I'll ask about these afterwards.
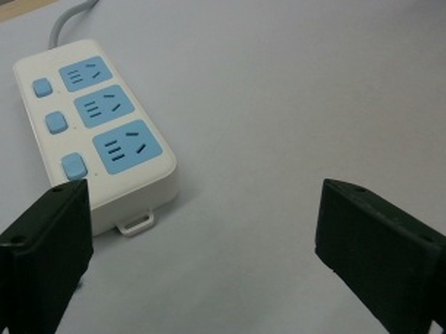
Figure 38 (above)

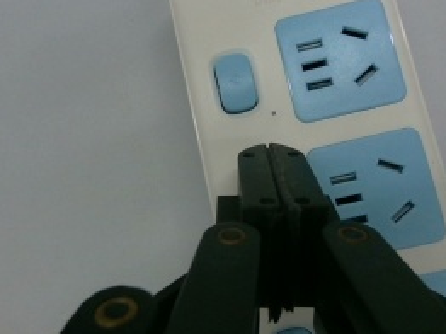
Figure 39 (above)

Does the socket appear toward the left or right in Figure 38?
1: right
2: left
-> 2
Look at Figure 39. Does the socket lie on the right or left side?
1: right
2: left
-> 1
